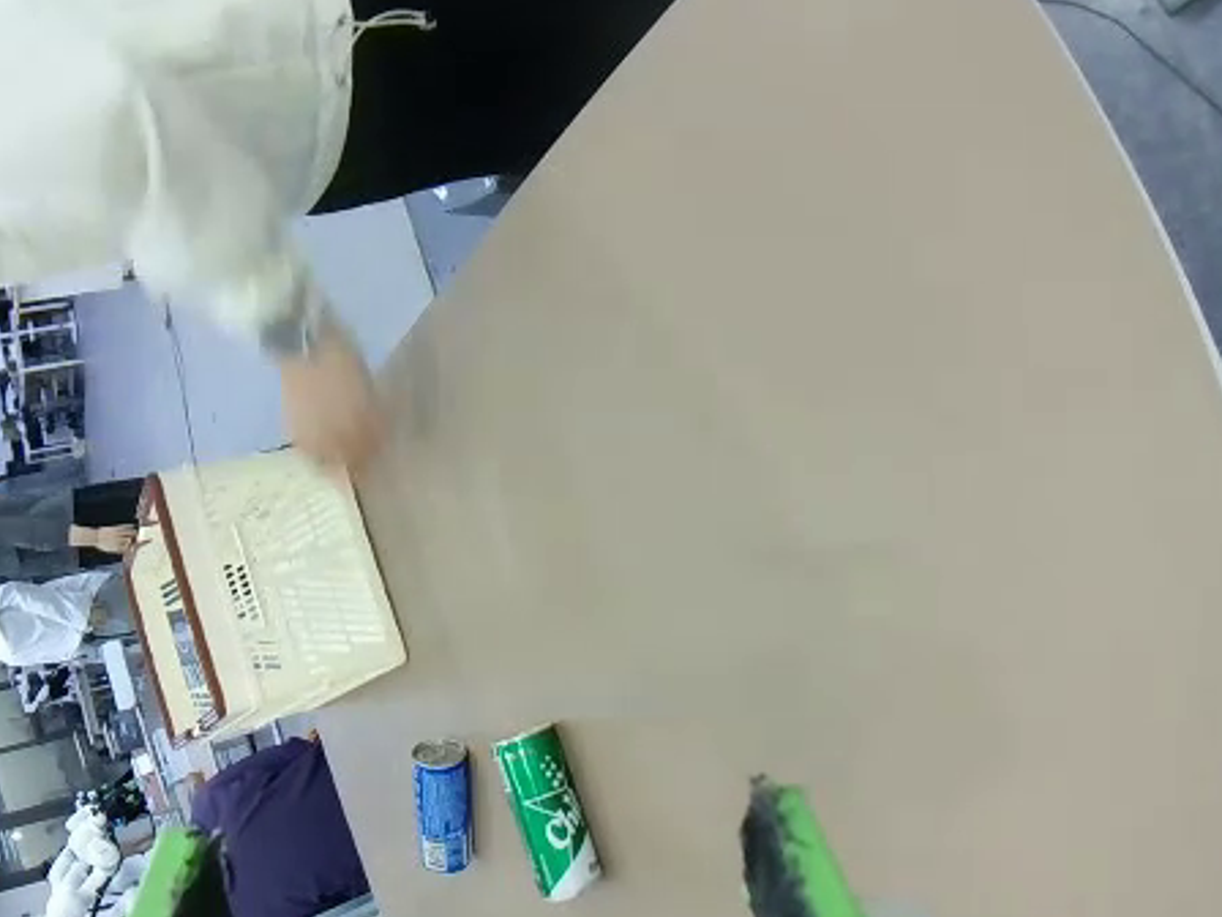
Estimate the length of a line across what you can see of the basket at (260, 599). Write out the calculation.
Real size ≈ 26.5 cm
Edge pixels: (219, 462), (293, 713)
Size in the image = √((293 − 219)² + (713 − 462)²) = 262 px
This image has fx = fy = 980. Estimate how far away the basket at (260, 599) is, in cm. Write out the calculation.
Distance = focal length × real size / size in the image = 980 × 26.5 / 262 = 99.1 cm
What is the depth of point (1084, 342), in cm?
34.3
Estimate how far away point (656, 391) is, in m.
0.584
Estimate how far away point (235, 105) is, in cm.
66.1
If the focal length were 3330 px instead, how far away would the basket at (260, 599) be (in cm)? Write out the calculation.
Distance = focal length × real size / size in the image = 3330 × 26.5 / 262 = 336.8 cm
